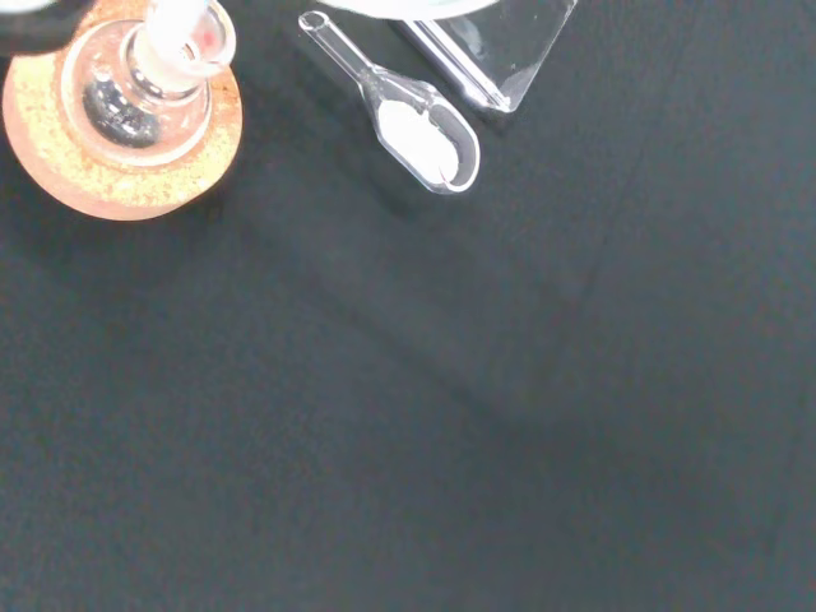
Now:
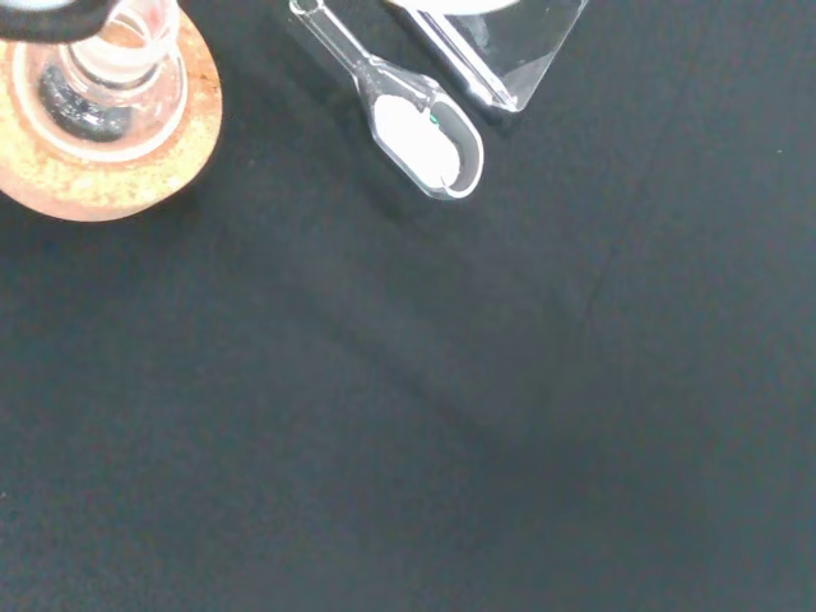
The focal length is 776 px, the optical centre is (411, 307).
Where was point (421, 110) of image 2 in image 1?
[421, 112]
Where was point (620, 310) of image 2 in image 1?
[614, 294]
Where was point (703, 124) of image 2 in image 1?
[689, 118]
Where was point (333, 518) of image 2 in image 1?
[351, 486]
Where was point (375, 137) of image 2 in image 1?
[380, 138]
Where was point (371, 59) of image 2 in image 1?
[374, 68]
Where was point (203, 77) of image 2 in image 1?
[224, 88]
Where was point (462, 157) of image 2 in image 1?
[460, 155]
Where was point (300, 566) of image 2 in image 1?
[323, 530]
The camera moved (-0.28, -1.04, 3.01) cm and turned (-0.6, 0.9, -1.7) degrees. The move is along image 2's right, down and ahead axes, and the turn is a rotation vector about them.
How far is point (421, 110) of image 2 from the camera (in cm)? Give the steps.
Same point in image 1: (421, 112)
Lens distortion: small
Corrected for the turn = (421, 112) rotated by (0.6, -0.9, 1.7) degrees = (415, 104)
Parallax in x = 415 - 421 = -6 px, too small to triangulate
Depth by eye ≈ 33.0 cm
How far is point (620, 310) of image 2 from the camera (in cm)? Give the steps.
Same point in image 1: (614, 294)
Lens distortion: small
Corrected for the turn = (614, 294) rotated by (0.6, -0.9, 1.7) degrees = (601, 292)
Parallax in x = 601 - 620 = -19 px
Pixels from centre = 601 - 411 = 190 px
Depth = (focal length * move right - pixels from centre * move ahead) / parallax = (776 * (-0.28) - 190 * 3.01) / (-19) = (-217.28 - 571.9) / (-19) = -789.18 / (-19) = 41.5 cm
